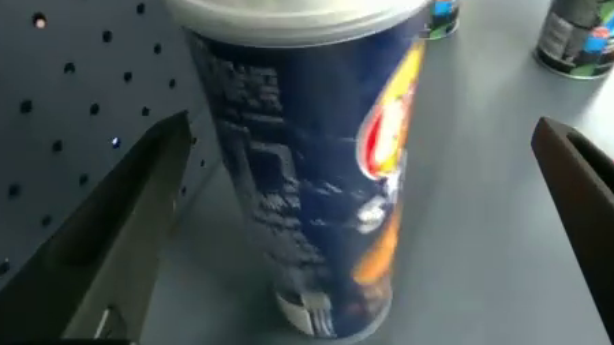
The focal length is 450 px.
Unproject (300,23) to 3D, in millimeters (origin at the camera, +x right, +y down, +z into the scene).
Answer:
(-1, -30, 89)

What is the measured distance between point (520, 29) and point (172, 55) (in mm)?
321

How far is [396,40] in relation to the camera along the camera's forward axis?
9.8 cm

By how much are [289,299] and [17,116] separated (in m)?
0.142

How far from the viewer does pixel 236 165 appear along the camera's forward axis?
13.9 cm

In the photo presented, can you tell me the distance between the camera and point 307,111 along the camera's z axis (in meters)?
0.109

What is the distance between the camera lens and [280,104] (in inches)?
4.26

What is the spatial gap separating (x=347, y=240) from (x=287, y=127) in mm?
59

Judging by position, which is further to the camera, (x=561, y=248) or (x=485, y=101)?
(x=485, y=101)

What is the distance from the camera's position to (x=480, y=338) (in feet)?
0.773

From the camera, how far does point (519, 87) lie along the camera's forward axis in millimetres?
354

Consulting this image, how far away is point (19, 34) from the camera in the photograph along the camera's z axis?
0.601 ft

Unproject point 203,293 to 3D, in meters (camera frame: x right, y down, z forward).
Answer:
(-0.061, 0.073, 0.273)

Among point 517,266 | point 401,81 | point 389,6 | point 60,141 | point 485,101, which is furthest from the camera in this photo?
point 485,101

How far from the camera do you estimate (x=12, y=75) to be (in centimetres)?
18.6

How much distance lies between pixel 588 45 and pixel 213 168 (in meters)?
0.304

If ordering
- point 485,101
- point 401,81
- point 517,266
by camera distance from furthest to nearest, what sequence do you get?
1. point 485,101
2. point 517,266
3. point 401,81

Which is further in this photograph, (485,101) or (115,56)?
(485,101)

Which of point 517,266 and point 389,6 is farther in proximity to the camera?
point 517,266

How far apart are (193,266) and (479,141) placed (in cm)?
21.9

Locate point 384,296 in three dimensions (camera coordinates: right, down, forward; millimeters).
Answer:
(38, 61, 220)

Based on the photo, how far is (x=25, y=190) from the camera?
205mm

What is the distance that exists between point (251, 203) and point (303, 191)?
2.5 cm
